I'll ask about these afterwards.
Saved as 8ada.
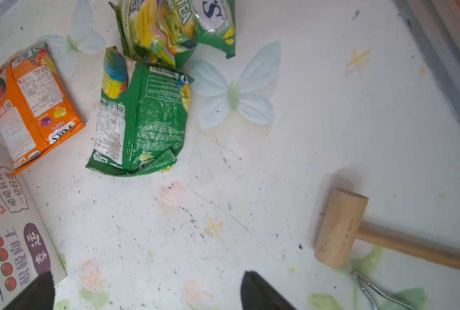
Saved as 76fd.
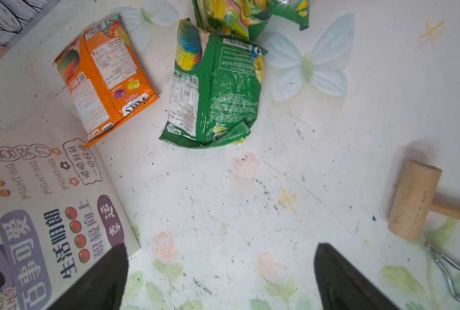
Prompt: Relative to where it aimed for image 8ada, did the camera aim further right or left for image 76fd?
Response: Left.

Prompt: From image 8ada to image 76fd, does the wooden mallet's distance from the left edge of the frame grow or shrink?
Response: Grow.

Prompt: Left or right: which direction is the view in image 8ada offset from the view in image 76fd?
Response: Right.

